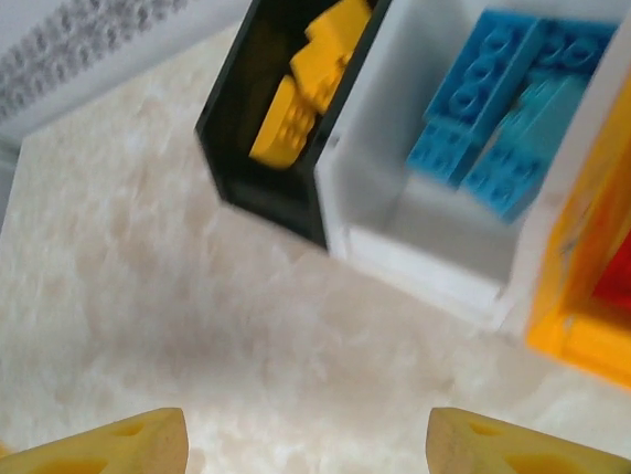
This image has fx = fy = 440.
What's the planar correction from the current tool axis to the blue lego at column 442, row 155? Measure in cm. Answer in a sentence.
The sideways and vertical offset from the gripper's axis to the blue lego at column 442, row 155 is 8.1 centimetres right and 2.0 centimetres up.

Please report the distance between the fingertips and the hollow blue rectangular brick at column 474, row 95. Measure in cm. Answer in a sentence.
From the fingertips, the distance to the hollow blue rectangular brick at column 474, row 95 comes to 20.4 centimetres.

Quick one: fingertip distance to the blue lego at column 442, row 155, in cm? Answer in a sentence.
The distance from the fingertips to the blue lego at column 442, row 155 is 20.4 centimetres.

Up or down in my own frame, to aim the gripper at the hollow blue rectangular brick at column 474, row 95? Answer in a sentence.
To aim directly at the hollow blue rectangular brick at column 474, row 95, the end effector must shift, in its own frame, up.

